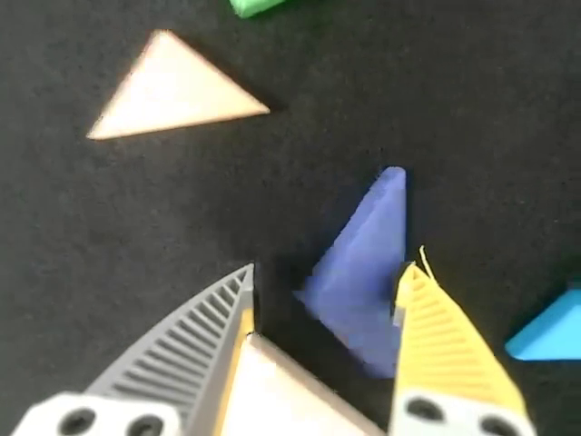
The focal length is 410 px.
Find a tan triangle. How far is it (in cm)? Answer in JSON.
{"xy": [172, 90], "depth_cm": 10.7}
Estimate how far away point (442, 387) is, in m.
0.08
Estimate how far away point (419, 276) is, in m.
0.11
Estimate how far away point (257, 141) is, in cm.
11.0
